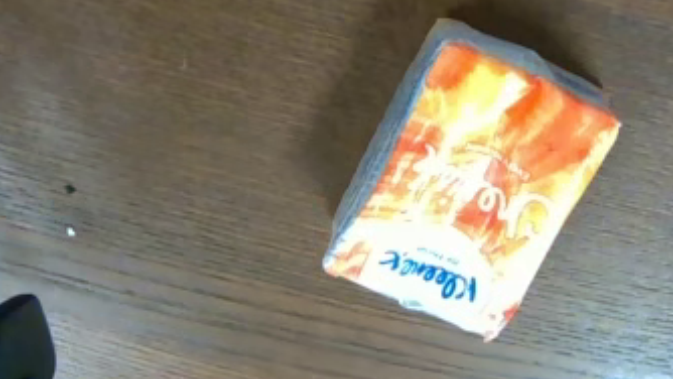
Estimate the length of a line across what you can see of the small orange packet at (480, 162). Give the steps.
Actual size ≈ 7.9 cm
Opposite edges: (406, 307), (537, 55)
Size in pixels = √((537 - 406)² + (307 - 55)²) = 284 px
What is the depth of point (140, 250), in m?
0.22
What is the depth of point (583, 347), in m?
0.21
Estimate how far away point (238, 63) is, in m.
0.19
